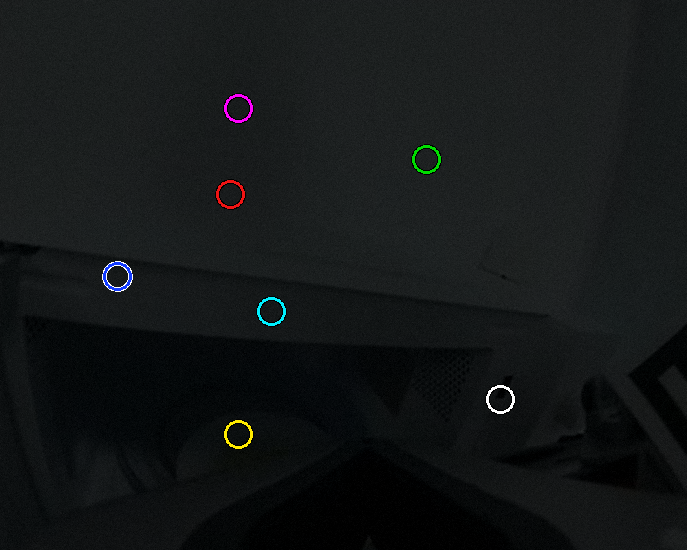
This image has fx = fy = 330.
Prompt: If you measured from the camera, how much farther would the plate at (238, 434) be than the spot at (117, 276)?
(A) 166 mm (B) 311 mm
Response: A

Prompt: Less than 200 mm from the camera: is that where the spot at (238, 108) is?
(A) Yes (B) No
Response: B

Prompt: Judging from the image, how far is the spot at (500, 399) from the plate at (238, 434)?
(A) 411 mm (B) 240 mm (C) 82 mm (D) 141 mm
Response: B

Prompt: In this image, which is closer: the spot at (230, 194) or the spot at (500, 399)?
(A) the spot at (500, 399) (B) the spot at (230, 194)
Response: A

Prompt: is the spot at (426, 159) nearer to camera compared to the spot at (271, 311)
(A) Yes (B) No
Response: B

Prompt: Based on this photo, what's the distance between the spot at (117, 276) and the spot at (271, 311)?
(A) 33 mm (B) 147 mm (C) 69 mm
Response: C

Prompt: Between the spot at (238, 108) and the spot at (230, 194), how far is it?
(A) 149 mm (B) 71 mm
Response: A

